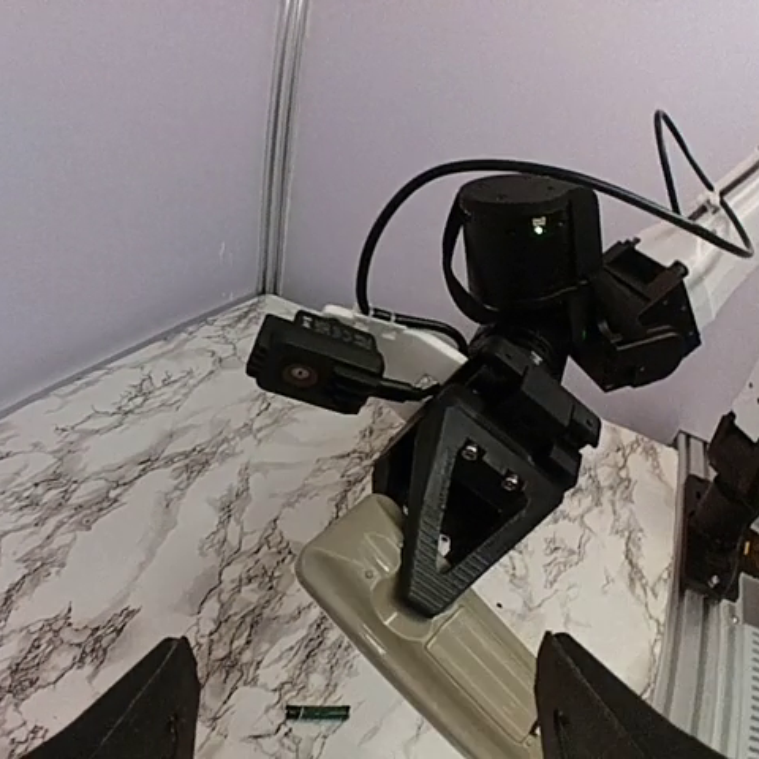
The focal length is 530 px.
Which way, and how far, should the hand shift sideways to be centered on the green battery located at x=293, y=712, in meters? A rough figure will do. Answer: Left: 0.05 meters
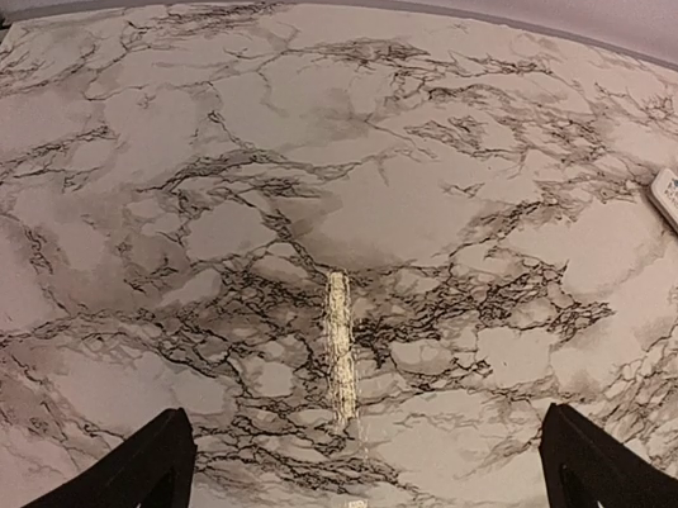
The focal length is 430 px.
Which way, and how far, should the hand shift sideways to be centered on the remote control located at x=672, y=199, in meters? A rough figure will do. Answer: Right: 0.29 meters
